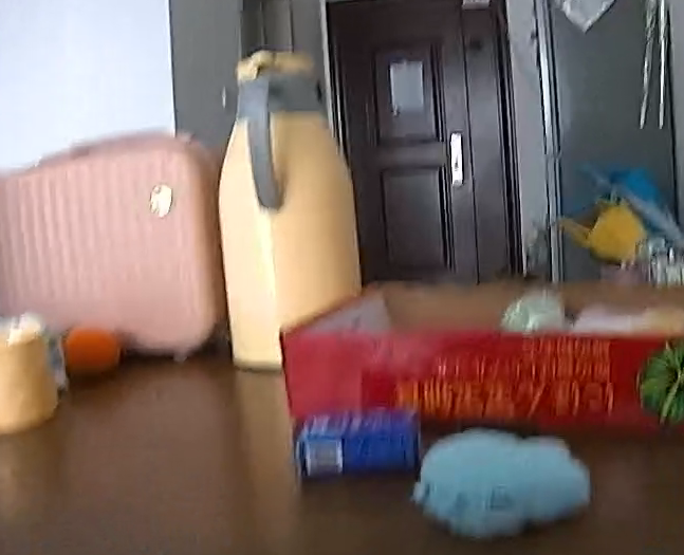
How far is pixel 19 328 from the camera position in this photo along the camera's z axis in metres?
0.738

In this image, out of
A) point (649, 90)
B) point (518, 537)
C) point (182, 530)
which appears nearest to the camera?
point (518, 537)

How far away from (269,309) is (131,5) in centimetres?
270.7

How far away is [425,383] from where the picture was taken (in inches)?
21.54

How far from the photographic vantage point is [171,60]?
3104 mm

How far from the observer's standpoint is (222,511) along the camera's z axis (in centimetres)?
44.3

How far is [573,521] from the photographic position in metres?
0.380

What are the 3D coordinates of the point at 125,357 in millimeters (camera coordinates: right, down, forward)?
(-256, 90, 902)

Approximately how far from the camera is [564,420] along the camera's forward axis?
51.7cm

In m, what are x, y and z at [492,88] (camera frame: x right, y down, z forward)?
(0.949, -1.240, 4.949)

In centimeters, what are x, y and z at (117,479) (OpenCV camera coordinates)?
(-15.5, 13.4, 51.0)

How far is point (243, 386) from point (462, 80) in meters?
4.561

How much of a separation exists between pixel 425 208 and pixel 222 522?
4818 mm

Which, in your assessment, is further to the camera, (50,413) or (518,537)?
(50,413)

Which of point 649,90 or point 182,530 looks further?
point 649,90

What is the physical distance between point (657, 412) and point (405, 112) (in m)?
4.773

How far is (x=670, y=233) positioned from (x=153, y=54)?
2099 millimetres

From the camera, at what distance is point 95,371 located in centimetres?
82.9

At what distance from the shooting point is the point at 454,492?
38.0cm

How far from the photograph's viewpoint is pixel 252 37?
419.7 centimetres

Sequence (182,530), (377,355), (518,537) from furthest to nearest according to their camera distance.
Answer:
1. (377,355)
2. (182,530)
3. (518,537)

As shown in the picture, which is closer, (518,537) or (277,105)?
(518,537)

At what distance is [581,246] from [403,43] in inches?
94.12
